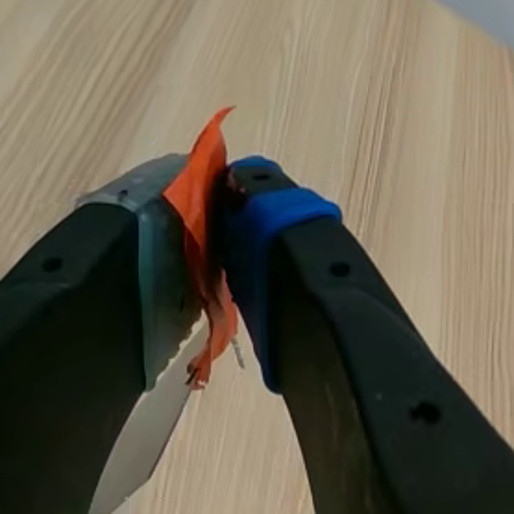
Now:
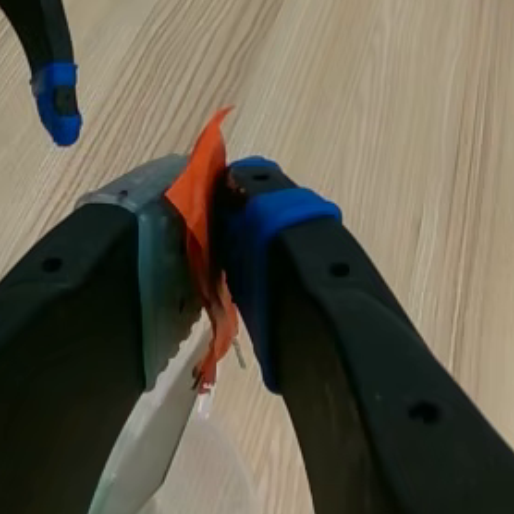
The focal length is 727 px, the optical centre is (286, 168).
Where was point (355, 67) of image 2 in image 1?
[264, 64]
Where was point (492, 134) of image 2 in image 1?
[393, 131]
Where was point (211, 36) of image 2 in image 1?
[124, 29]
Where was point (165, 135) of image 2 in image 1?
[75, 124]
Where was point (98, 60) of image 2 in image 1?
[10, 48]
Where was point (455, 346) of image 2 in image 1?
hidden
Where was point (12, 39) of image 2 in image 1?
out of view
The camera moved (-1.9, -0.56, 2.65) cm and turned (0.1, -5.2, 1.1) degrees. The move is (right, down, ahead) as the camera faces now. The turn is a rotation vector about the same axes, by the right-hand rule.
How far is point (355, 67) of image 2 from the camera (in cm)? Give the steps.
In image 1: (264, 64)
Lens distortion: small
Corrected for the turn = (264, 64) rotated by (-0.1, 5.2, -1.1) degrees = (328, 65)
Disparity in x = 328 - 355 = -27 px
Pixels from centre = 328 - 286 = 42 px
Depth = (focal length · move right - pixels from centre · move ahead) / disparity = (727 · (-1.9) - 42 · 2.65) / (-27) = (-1381.3 - 111.3) / (-27) = -1492.6 / (-27) = 55.3 cm
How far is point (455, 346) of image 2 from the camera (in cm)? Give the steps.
In image 1: hidden, so can't triangulate
Estimated depth ≈ 44.9 cm
